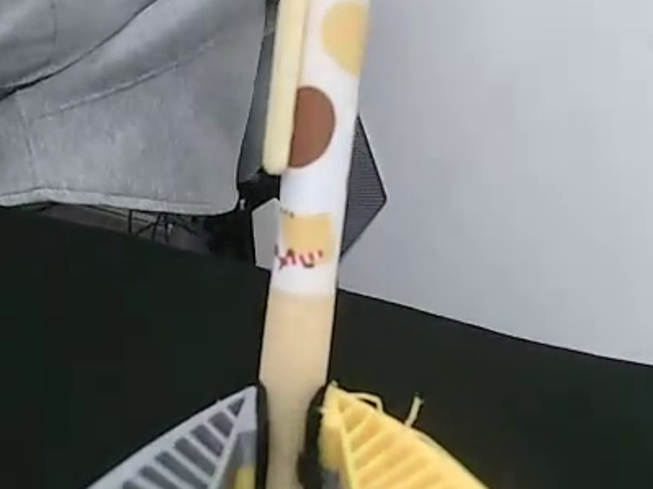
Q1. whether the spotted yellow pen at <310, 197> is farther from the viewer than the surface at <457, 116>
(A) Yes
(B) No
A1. B

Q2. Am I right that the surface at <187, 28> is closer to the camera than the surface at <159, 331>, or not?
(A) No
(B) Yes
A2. A

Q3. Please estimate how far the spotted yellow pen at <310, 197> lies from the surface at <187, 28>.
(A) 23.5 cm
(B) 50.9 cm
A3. B

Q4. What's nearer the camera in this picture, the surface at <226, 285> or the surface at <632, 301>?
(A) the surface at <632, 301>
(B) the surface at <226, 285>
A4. B

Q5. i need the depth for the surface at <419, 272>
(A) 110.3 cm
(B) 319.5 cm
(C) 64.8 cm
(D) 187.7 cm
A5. A

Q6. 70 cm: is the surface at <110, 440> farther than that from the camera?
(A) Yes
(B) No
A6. B

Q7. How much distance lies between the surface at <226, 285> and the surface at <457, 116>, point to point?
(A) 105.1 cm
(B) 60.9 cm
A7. B

